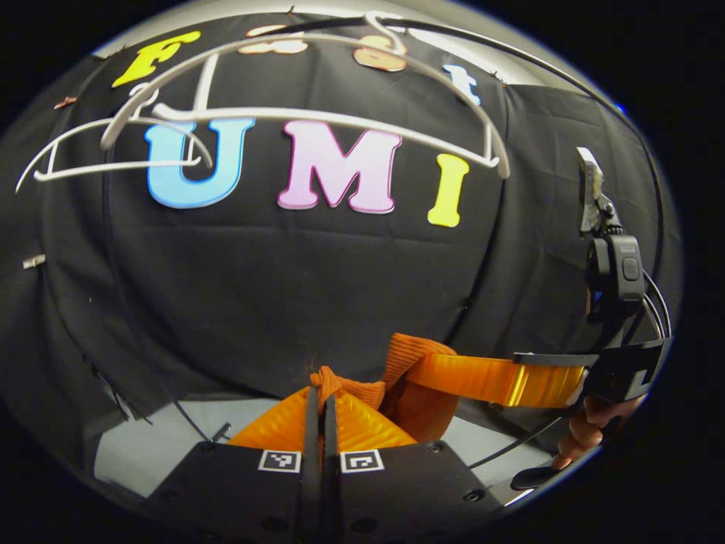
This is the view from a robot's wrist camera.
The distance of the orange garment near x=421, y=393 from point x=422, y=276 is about 74.1 centimeters.
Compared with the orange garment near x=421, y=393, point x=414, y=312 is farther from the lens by 76.7 centimeters.
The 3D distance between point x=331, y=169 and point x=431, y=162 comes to 35.5 centimeters.
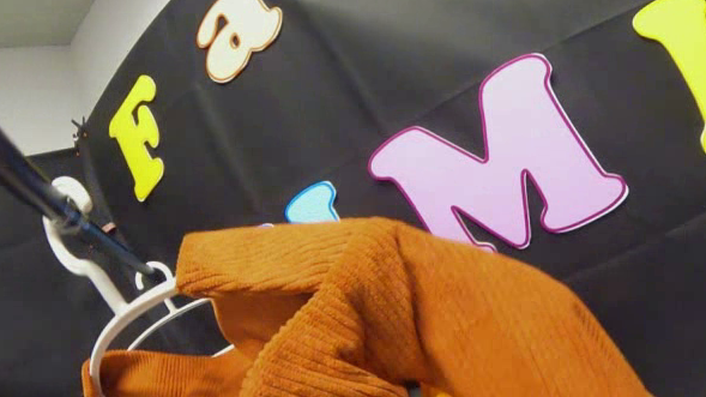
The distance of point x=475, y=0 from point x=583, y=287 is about 52.8 centimeters.
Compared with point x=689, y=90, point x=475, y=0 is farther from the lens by 13.9 centimeters.
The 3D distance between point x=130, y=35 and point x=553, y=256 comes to 134.0 centimeters.
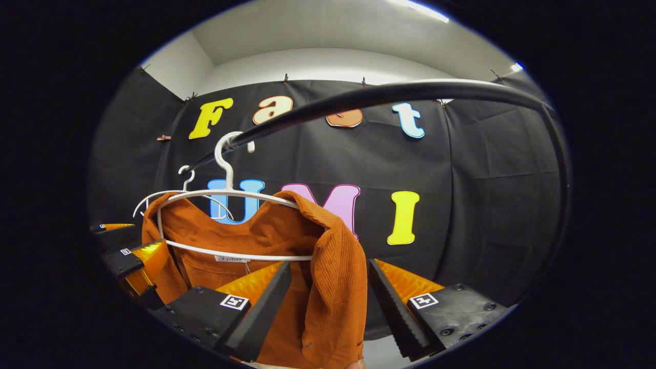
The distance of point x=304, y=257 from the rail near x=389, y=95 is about 21.1 centimeters.
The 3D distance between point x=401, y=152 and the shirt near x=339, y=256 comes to 74.3 centimeters.
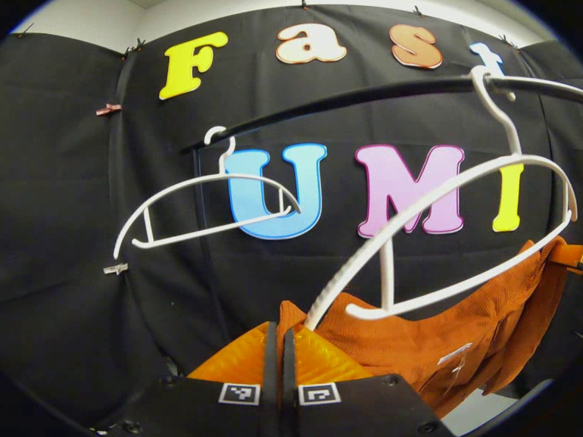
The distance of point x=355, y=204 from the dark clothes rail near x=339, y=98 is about 49.0 centimeters.
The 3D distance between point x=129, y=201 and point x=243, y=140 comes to 53.6 centimeters.
